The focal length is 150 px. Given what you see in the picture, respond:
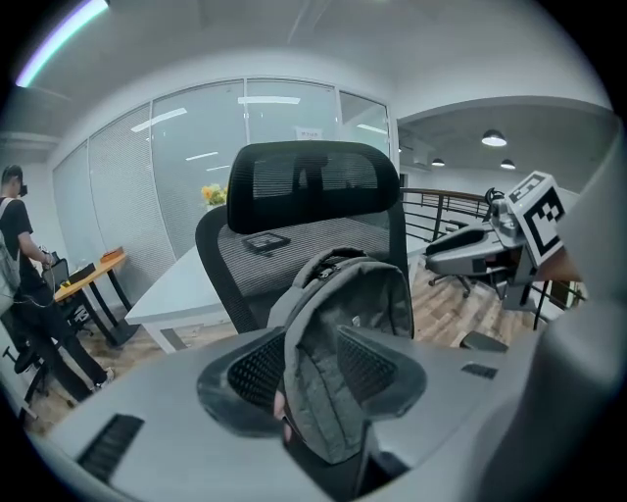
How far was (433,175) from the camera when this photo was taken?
4.250 meters

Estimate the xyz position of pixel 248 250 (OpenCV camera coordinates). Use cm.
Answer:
(-12.7, -0.4, 27.7)

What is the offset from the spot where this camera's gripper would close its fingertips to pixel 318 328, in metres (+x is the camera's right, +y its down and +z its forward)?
(0.000, 0.040, 0.058)

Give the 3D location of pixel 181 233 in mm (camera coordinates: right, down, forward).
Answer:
(-1431, -205, 1297)

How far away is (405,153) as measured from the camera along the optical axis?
3.658 m

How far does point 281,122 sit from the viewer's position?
1.289 m

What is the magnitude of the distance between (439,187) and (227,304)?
23.020 feet

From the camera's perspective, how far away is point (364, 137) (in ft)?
6.335

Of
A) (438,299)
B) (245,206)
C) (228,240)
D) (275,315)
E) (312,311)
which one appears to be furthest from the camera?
(438,299)

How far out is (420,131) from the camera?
3378mm

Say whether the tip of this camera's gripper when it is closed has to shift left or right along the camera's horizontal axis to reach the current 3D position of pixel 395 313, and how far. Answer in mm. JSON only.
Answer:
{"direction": "right", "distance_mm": 169}

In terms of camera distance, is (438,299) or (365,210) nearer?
(365,210)

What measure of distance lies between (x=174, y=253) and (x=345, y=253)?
76.72 inches

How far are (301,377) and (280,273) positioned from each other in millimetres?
201

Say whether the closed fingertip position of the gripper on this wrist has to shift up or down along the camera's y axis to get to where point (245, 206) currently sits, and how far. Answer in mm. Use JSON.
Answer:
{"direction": "up", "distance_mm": 128}

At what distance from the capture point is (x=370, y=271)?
0.769ft

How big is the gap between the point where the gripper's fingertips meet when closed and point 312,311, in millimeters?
55

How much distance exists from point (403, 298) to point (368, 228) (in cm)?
18.8

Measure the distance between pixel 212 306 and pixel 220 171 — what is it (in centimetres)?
155.0

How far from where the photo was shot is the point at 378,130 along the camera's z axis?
1830mm

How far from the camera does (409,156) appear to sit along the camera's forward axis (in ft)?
12.266

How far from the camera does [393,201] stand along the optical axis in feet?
1.013

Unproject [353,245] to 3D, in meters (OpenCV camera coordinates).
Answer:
(0.100, -0.017, 0.355)

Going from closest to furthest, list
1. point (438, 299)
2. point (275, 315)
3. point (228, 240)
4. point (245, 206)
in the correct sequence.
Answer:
1. point (275, 315)
2. point (245, 206)
3. point (228, 240)
4. point (438, 299)

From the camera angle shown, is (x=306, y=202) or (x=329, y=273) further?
(x=306, y=202)

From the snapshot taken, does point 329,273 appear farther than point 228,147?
No

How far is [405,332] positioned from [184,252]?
1998 millimetres
